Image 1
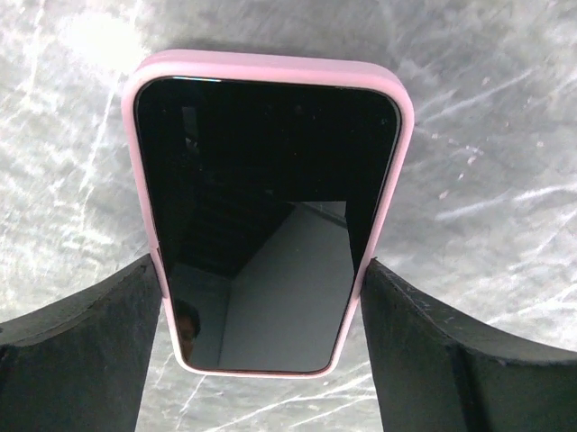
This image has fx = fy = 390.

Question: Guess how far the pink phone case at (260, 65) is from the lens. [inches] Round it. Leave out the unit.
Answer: 4

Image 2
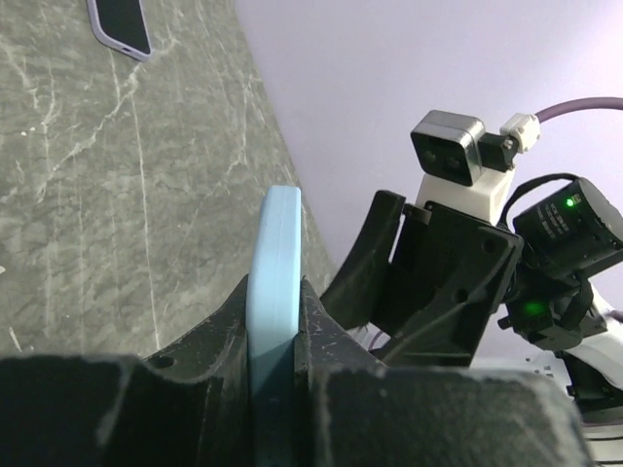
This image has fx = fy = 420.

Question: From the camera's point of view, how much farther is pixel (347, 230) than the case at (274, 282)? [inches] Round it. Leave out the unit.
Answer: 29

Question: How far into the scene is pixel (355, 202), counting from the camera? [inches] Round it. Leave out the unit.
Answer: 33

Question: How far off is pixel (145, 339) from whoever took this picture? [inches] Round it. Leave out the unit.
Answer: 15

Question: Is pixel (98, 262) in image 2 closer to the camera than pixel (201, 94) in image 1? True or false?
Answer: false

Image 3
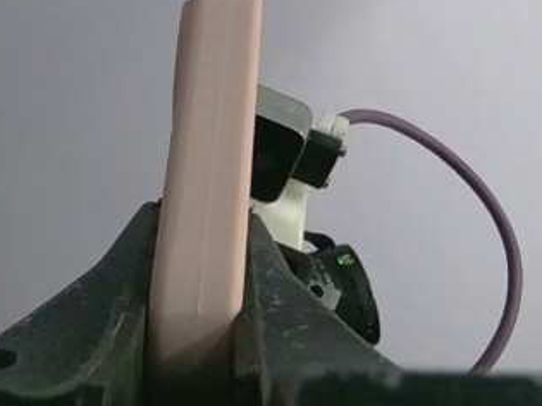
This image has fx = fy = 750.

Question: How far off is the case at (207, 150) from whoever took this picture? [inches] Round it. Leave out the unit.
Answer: 4

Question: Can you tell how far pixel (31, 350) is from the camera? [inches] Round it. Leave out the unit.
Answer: 3

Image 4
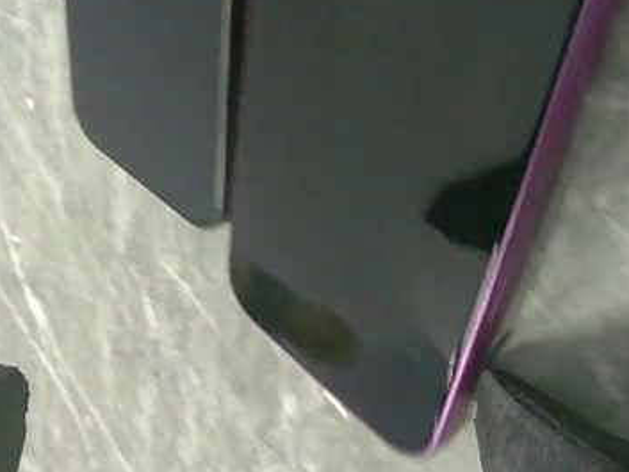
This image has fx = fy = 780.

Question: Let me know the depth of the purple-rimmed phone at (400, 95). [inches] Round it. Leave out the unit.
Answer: 5

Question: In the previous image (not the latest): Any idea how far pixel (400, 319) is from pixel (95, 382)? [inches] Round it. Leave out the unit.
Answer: 33

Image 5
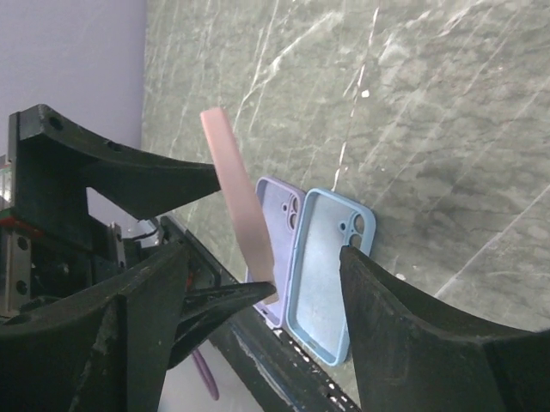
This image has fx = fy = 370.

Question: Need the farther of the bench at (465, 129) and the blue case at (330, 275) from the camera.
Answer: blue case

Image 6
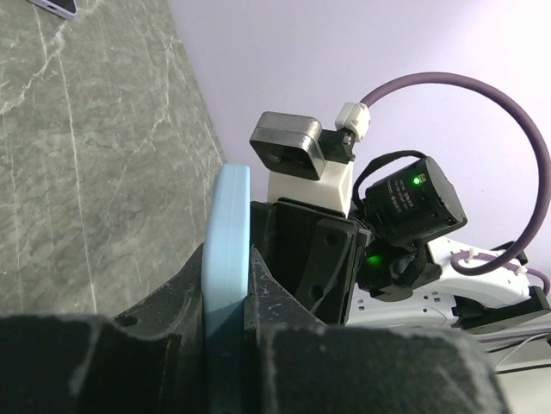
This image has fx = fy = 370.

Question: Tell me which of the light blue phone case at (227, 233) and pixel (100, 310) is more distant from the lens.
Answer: pixel (100, 310)

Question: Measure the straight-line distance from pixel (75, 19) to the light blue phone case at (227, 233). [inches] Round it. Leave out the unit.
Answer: 20

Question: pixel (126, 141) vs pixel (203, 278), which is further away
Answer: pixel (126, 141)

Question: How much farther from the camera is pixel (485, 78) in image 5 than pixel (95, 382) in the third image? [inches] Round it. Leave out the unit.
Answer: 6

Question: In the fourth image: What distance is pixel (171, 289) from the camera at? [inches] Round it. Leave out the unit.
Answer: 9

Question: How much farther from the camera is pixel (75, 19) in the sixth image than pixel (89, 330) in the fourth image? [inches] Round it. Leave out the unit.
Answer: 7

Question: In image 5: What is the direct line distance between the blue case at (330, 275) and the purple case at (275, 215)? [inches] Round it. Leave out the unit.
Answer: 4

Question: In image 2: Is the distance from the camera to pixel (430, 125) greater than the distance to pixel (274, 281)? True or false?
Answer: true

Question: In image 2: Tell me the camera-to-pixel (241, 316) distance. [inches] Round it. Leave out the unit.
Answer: 4

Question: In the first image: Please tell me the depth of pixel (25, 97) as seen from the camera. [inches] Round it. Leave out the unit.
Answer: 5

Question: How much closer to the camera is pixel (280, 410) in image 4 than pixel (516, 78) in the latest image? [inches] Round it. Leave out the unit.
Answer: 19

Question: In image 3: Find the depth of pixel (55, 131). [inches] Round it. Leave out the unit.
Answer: 31

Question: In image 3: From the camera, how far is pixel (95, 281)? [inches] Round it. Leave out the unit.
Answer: 4

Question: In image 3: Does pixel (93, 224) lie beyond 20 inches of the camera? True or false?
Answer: true

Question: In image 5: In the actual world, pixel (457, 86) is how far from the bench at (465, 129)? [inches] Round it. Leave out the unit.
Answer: 1

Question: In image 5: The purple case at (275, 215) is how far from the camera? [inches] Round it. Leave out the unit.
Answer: 15

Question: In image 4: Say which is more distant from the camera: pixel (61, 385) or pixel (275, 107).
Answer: pixel (61, 385)

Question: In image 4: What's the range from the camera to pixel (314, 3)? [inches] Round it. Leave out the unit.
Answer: 6

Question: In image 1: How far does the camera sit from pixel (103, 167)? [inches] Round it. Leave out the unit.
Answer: 5

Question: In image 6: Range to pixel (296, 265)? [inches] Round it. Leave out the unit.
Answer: 10

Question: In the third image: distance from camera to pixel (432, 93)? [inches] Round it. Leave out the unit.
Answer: 34

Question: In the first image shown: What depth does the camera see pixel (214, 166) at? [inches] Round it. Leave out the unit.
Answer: 4

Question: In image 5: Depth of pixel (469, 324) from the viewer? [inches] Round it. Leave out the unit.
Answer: 3

